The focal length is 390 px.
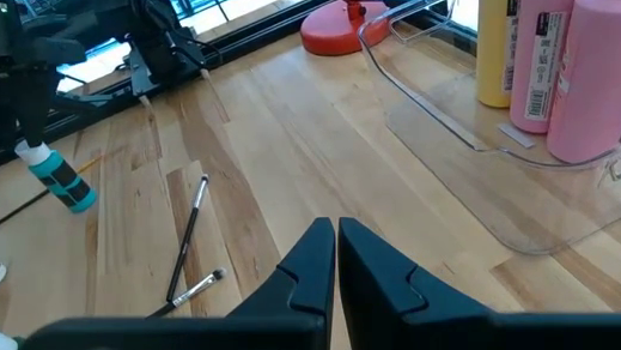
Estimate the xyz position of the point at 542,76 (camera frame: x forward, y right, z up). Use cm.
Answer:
(32.0, 19.2, 8.2)

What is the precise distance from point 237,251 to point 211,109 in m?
0.27

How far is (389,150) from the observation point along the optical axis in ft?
1.33

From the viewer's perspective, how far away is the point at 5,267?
0.43 meters

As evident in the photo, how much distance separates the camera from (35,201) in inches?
19.83

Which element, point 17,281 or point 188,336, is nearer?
point 188,336

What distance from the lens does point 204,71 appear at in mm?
625

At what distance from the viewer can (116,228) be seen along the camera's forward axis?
1.400 ft

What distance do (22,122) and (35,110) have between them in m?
0.02

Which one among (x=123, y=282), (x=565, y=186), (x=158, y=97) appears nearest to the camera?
(x=565, y=186)

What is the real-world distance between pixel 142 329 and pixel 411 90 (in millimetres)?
466

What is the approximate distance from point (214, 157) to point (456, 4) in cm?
39.1

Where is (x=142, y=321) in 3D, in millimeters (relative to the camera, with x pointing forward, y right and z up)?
(34, -15, -13)

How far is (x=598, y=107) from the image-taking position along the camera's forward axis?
0.28 meters

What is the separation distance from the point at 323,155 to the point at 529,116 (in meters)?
0.20

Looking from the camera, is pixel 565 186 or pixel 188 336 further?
pixel 565 186

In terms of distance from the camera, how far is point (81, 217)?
1.498ft

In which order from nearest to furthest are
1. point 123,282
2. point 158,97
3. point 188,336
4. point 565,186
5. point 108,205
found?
point 188,336 < point 565,186 < point 123,282 < point 108,205 < point 158,97

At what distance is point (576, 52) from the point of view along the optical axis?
27.0 centimetres

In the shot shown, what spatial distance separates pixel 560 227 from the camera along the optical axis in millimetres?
299

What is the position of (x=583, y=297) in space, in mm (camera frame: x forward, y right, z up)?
(261, 181, -81)

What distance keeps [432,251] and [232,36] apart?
1.749ft

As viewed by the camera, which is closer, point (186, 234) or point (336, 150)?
point (186, 234)
